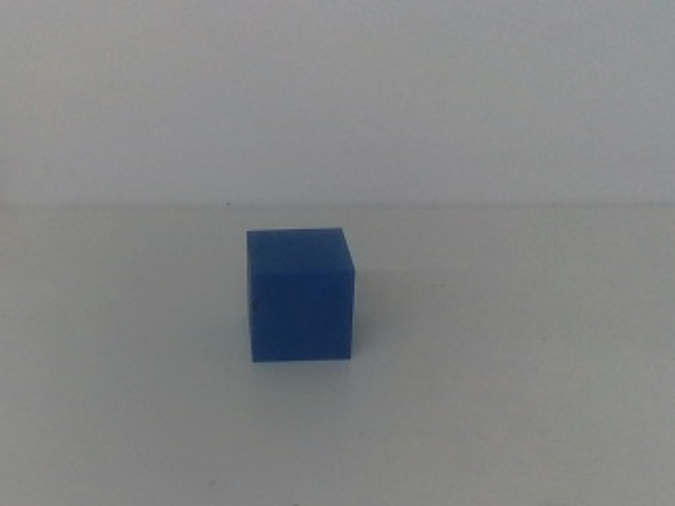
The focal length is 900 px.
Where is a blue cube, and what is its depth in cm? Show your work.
Position in the image: (299, 257)
Edge pixels: (299, 229), (303, 358)
Size in the image = sqrt((303 - 299)^2 + (358 - 229)^2) = 129 px
Actual size ≈ 6.6 cm
Distance from the camera = focal length * actual size / size in the image = 900 * 6.6 / 129 = 46.0 cm
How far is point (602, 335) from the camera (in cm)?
47.0
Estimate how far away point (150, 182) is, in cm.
63.1
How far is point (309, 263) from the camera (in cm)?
43.3
